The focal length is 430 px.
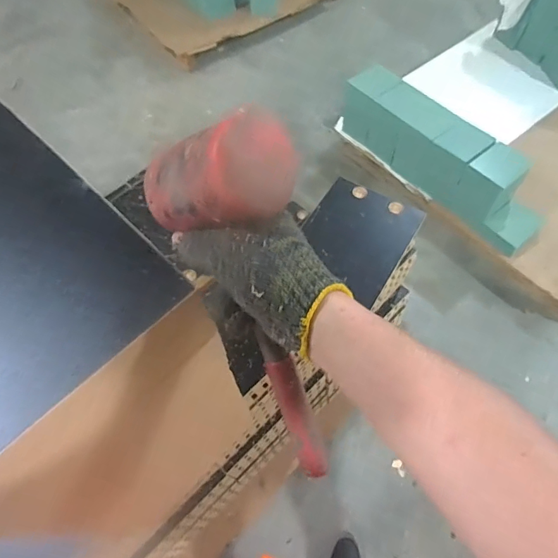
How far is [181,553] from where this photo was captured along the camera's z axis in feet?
3.631

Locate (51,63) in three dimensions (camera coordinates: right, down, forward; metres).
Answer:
(-1.236, -1.171, 2.320)

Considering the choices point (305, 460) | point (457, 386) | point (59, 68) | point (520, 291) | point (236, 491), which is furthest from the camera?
point (59, 68)

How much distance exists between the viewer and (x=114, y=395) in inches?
13.18

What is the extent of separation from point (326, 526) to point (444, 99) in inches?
70.17

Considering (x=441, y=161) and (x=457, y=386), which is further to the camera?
(x=441, y=161)

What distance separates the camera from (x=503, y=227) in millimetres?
1547

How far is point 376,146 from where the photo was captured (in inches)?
70.38

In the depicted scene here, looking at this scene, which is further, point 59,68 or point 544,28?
point 59,68

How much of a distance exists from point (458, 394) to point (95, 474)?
13.51 inches

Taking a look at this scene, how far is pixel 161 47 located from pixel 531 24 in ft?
5.934

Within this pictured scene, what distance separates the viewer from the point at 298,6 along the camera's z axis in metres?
2.410

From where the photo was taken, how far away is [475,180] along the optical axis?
151.3cm

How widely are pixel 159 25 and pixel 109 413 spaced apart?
2596 mm

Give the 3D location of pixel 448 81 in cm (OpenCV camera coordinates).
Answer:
(77.7, -90.8, 196.1)

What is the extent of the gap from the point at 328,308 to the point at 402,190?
1.621m

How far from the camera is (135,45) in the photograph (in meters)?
2.286

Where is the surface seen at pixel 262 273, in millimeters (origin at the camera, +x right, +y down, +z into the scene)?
(-10, -3, 262)

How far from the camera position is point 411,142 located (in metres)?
1.670

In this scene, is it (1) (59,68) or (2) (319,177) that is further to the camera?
(1) (59,68)

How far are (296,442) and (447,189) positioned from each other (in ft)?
3.523

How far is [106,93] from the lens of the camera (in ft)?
7.320

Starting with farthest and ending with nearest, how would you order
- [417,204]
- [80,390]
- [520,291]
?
[417,204] → [520,291] → [80,390]
